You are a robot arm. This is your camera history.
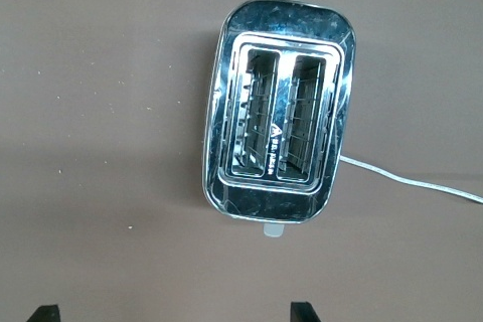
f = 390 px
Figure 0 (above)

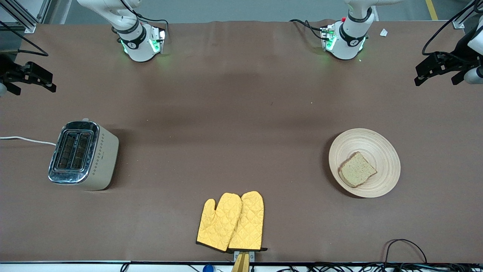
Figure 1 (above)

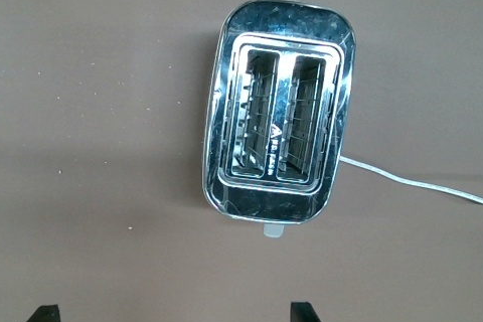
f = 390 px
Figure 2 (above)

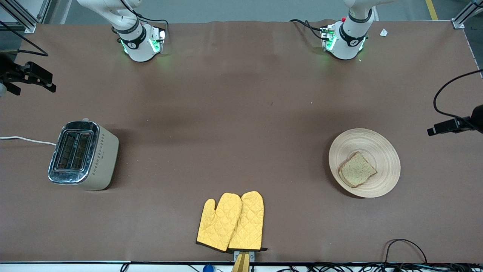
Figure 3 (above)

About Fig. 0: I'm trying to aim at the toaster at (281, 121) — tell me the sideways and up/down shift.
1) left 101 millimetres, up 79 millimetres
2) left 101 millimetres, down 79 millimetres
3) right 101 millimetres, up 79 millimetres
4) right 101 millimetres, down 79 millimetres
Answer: 3)
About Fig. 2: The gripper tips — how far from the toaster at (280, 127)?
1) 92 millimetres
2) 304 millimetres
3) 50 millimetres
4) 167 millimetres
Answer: 2)
